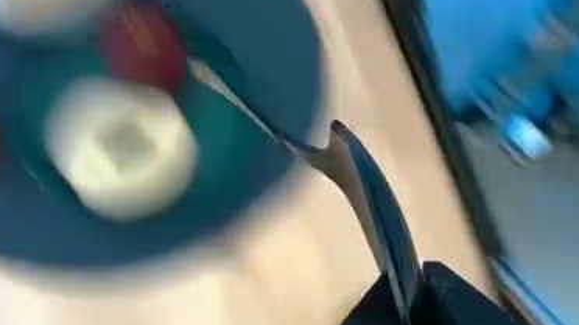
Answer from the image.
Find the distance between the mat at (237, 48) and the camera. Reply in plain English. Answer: The distance from the camera to the mat at (237, 48) is 517 millimeters.
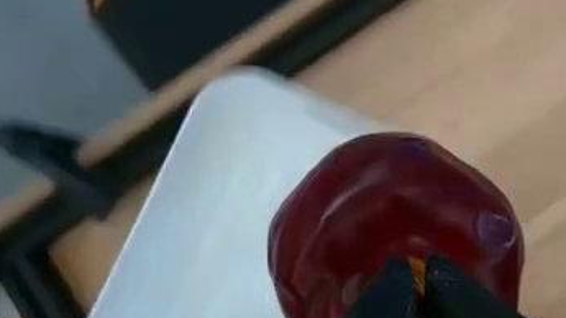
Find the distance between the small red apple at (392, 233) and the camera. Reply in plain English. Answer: The distance from the camera to the small red apple at (392, 233) is 119 millimeters.
